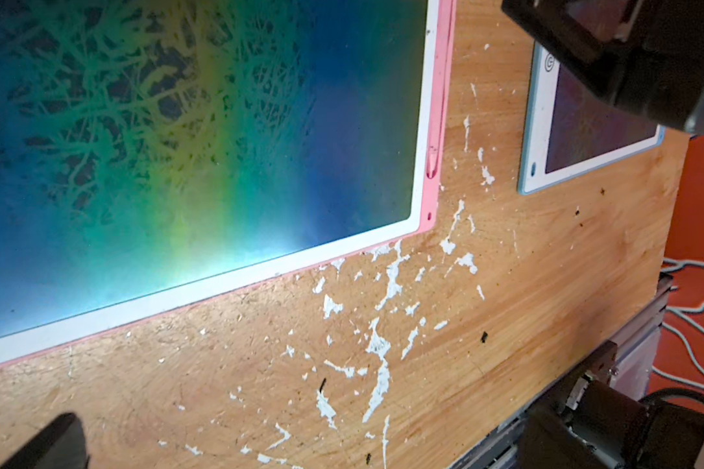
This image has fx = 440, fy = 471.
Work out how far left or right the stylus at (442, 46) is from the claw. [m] right 0.081 m
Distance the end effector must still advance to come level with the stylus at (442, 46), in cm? 19.4 cm
